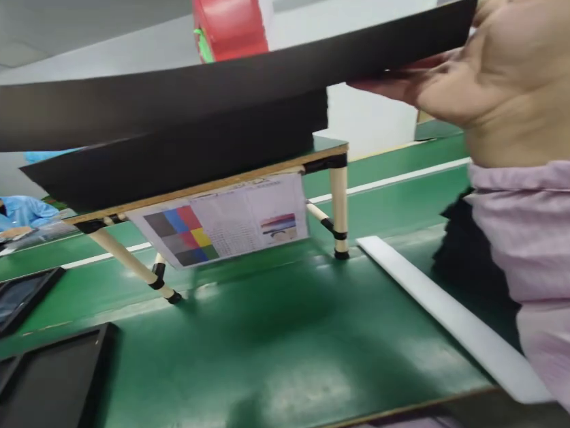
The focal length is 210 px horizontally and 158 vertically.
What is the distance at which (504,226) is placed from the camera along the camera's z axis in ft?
0.62

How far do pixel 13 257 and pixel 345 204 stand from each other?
2140 millimetres

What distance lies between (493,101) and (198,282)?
2.515 feet

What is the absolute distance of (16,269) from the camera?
121.0 centimetres

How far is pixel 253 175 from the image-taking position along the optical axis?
34.5cm

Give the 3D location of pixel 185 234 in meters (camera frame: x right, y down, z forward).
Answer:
(-0.193, 0.054, 0.384)

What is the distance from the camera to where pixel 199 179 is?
32.1cm

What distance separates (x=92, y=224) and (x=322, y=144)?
452 millimetres

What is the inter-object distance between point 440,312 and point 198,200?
0.51 meters

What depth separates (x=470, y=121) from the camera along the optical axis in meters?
0.18

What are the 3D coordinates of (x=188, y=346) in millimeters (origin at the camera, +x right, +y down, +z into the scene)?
(-228, 415, 487)

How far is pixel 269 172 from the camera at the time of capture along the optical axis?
351 millimetres

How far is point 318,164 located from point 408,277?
38.6 centimetres

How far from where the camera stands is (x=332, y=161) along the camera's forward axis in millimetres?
376

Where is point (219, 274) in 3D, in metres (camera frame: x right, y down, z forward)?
(-0.196, 0.240, 0.622)

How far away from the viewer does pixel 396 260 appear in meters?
0.58

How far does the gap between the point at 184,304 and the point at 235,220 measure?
40.3 cm

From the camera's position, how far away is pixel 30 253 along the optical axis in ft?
3.74
